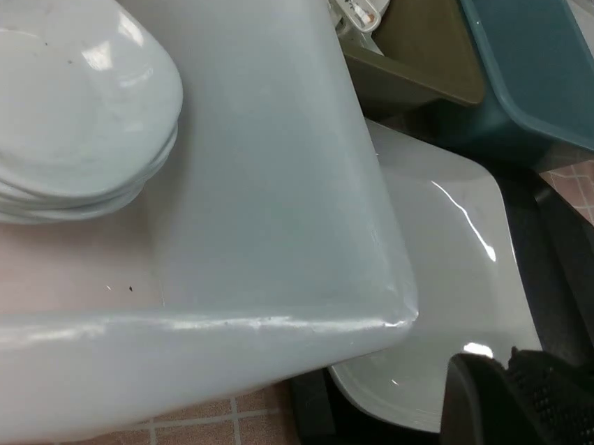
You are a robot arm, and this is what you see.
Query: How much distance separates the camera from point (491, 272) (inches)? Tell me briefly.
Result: It's about 21.3 inches away.
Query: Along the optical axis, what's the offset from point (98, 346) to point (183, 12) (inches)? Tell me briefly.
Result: It's 7.6 inches farther away.
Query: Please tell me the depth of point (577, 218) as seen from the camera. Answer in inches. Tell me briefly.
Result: Estimated at 25.9 inches.
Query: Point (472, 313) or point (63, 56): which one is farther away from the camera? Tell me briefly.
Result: The farther one is point (472, 313).
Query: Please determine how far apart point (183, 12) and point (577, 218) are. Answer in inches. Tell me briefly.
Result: 18.7 inches
